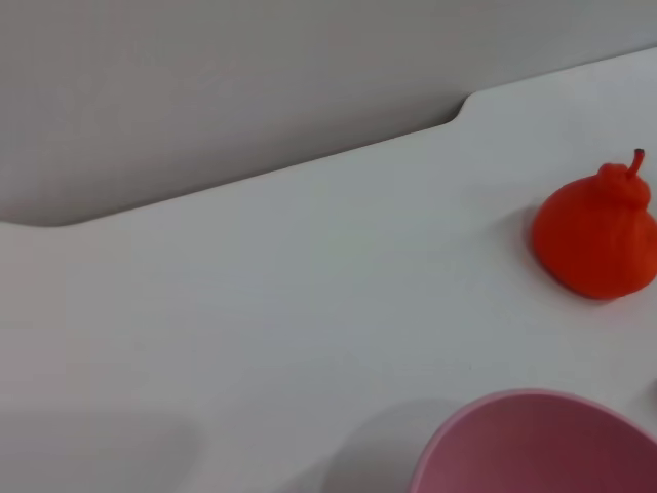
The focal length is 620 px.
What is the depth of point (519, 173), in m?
0.486
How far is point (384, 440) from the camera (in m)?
0.315
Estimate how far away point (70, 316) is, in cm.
31.8
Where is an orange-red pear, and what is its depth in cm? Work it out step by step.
Location: (597, 234)
Endpoints: (577, 180), (630, 293)
Size in pixels = sqrt((630 - 577)**2 + (293 - 180)**2) = 125 px
Real size ~ 8.2 cm
Depth = focal length * real size / size in pixels = 620 * 8.2 / 125 = 40.7 cm
